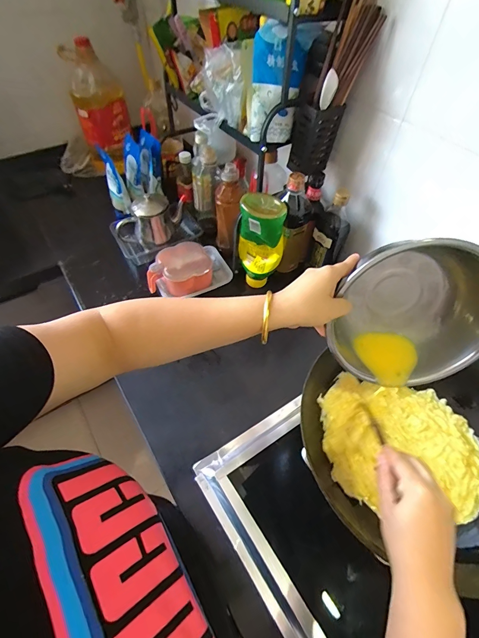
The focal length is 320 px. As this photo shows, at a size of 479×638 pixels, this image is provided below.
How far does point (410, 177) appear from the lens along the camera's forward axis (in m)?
0.597

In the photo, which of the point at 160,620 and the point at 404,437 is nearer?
the point at 160,620

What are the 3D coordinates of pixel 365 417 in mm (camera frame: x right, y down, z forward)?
(198, 156, 505)

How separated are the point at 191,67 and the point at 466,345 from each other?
769 millimetres

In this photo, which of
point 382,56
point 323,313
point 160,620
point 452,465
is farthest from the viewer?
point 382,56

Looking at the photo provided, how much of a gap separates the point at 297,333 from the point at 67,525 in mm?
547

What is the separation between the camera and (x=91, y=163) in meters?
1.050

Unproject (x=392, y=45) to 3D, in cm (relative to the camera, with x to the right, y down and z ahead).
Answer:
(24.1, -43.3, 50.7)

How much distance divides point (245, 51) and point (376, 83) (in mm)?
230

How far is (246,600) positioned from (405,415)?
44.7 cm

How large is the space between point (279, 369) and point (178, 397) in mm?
214

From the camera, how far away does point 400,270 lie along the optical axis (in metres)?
0.434

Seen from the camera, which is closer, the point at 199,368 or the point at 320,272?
the point at 320,272

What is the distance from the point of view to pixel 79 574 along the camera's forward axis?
7.44 inches

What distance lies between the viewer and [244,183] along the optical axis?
0.790 meters

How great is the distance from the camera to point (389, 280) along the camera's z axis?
443 millimetres

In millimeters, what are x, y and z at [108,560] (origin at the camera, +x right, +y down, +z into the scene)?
(-83, 154, 204)

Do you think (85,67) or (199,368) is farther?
(85,67)

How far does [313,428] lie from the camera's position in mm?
499

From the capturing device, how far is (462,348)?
0.418 meters

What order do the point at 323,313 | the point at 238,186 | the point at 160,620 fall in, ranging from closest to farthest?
the point at 160,620
the point at 323,313
the point at 238,186

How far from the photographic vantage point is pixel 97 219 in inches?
42.54

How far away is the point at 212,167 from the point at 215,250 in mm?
209
